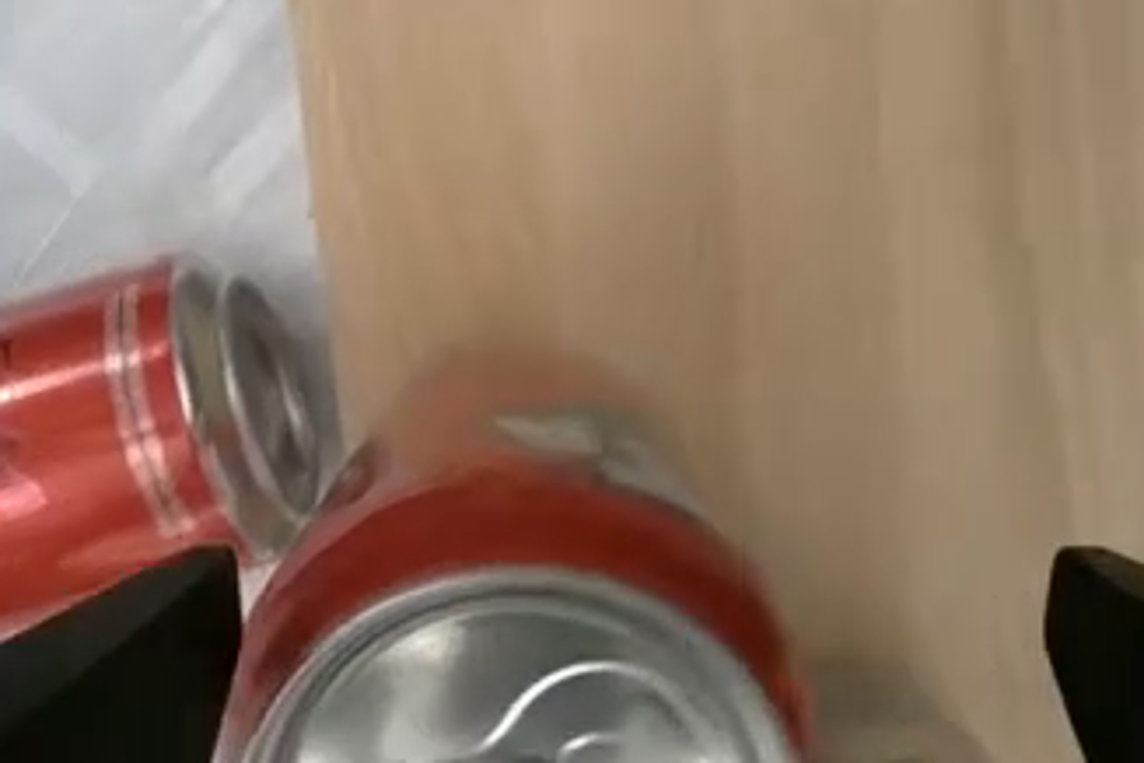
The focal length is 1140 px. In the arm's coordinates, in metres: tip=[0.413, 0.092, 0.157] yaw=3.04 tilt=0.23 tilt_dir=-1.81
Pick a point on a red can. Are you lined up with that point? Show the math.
Red can: pixel (519, 701)
Going straight down, the gripper lands at: (632, 594)
Offset right in the image ≈ -0.011 m
Offset up in the image ≈ -0.008 m
Image right, in the arm's axes = (cos(yaw), sin(yaw)) = (cos(3.04), sin(3.04)) = (-0.995, 0.101)
Image up, in the arm's axes = (-sin(yaw), cos(yaw)) = (-0.101, -0.995)
Move = offset right × image right + offset up × image up = -0.011 × (-0.995, 0.101) + (-0.008) × (-0.101, -0.995) = (0.012, 0.007) m
Goal = tip + move = (0.413, 0.092) + (0.012, 0.007) = (0.425, 0.099) m
Length of the move = √(0.012² + 0.007²) = 0.014 m
Lined up (within 0.02 m)? 0.014 < 0.02, so yes
